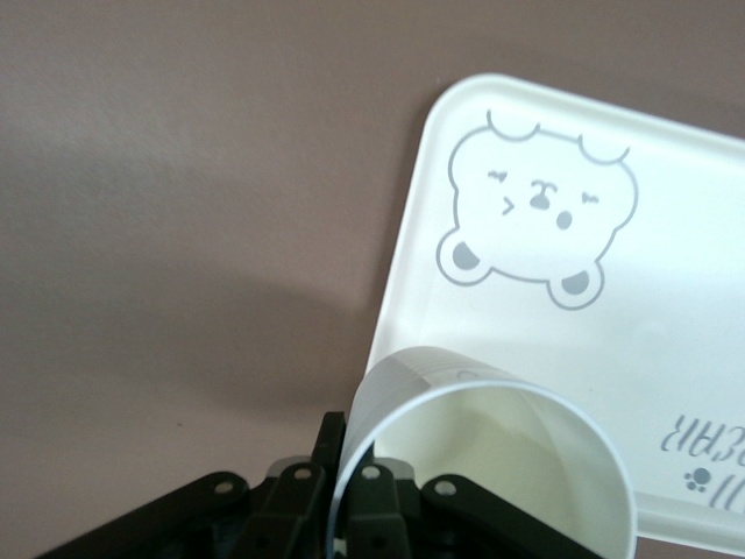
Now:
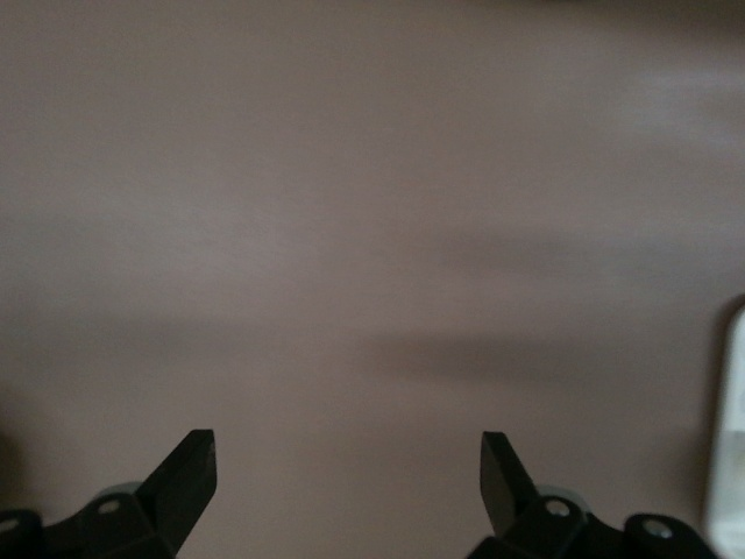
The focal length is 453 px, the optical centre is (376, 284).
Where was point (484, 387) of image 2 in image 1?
[36, 162]
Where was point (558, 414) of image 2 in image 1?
[153, 227]
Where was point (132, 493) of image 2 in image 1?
on the gripper
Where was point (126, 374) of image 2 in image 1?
out of view
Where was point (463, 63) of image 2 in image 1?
out of view
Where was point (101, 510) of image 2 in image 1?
on the gripper
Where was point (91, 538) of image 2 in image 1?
on the gripper
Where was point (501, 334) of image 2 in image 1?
[68, 77]
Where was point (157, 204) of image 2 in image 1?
out of view
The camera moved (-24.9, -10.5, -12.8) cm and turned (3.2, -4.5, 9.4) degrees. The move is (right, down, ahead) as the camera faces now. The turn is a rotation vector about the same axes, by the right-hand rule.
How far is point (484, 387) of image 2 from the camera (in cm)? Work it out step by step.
Match in image 1: (36, 162)
Lens distortion: small
With the camera's turn undone = (36, 162) rotated by (-3.2, 4.5, -9.4) degrees = (79, 245)
Shift in x = 79 − 484 = -405 px
Pixels from centre = 79 − 376 = -297 px
Depth = (focal length × move right − pixels from centre × move ahead) / shift = (453 × (-24.9) − (-297) × (-12.8)) / (-405) = (-11279.7 − 3801.6) / (-405) = -15081.3 / (-405) = 37.2 cm
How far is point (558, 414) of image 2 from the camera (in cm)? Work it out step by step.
Match in image 1: (153, 227)
Lens distortion: small
With the camera's turn undone = (153, 227) rotated by (-3.2, 4.5, -9.4) degrees = (192, 287)
Shift in x = 192 − 558 = -366 px
Pixels from centre = 192 − 376 = -184 px
Depth = (focal length × move right − pixels from centre × move ahead) / shift = (453 × (-24.9) − (-184) × (-12.8)) / (-366) = (-11279.7 − 2355.2) / (-366) = -13634.9 / (-366) = 37.3 cm
